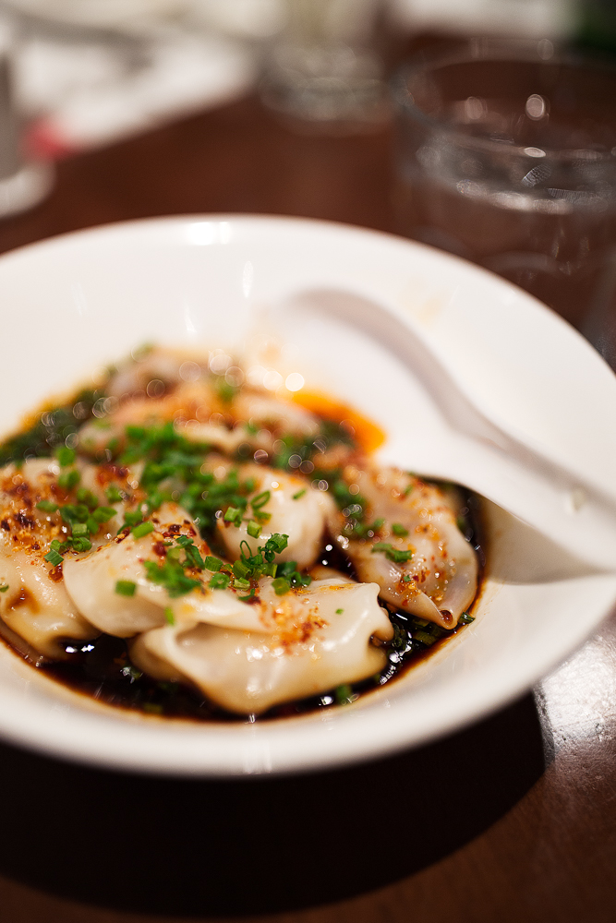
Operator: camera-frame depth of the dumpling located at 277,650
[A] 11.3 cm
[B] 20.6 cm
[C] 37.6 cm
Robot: B
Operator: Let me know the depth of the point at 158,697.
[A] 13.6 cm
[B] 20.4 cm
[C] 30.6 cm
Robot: B
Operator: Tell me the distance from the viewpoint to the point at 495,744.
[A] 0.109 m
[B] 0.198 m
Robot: B
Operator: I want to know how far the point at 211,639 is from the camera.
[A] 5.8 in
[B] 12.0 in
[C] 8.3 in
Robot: C
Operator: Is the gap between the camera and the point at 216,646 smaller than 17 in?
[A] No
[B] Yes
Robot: B
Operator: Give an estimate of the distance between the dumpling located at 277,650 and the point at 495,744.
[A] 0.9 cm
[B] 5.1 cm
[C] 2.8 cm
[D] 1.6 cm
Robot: B
